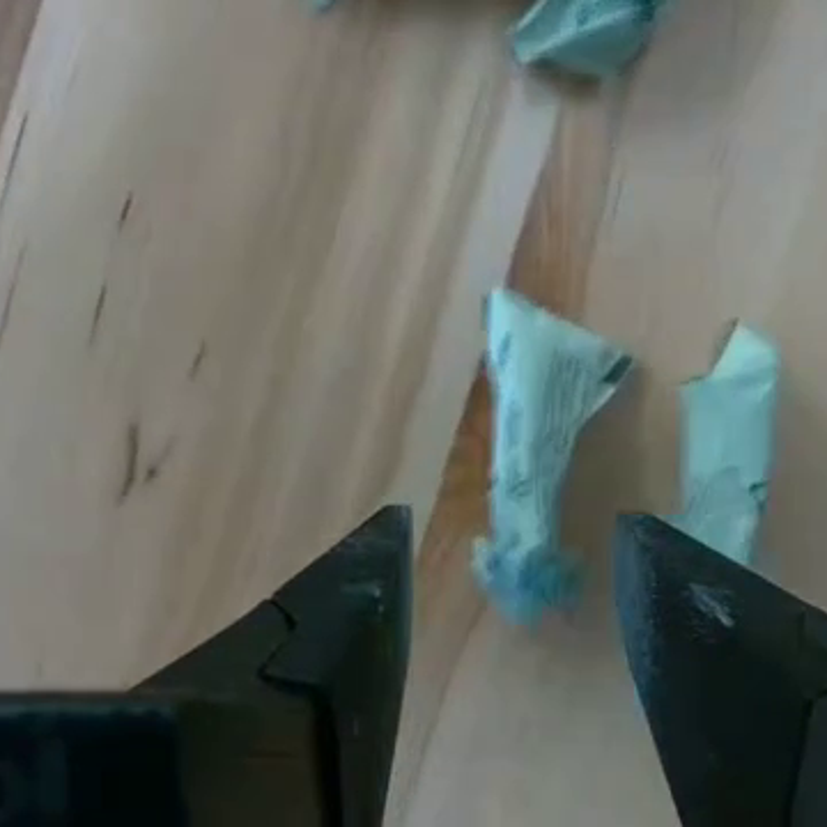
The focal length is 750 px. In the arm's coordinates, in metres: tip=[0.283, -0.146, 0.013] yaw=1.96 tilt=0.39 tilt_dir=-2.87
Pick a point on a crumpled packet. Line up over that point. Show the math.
Crumpled packet: pixel (534, 449)
Spot straight below the gripper: (518, 543)
Offset right in the picture ≈ 0.002 m
Offset up in the picture ≈ 0.014 m
Picture right, in the arm's axes = (cos(yaw), sin(yaw)) = (cos(1.96), sin(1.96)) = (-0.379, 0.925)
Picture up, in the arm's axes = (-sin(yaw), cos(yaw)) = (-0.925, -0.379)
Move = offset right * picture right + offset up * picture up = 0.002 * (-0.379, 0.925) + 0.014 * (-0.925, -0.379) = (-0.014, -0.003) m
New position = tip + move = (0.283, -0.146) + (-0.014, -0.003) = (0.269, -0.149) m
Length of the move = sqrt((-0.014)^2 + (-0.003)^2) = 0.014 m
Already lined up (within 0.02 m)? 0.014 < 0.02, so yes
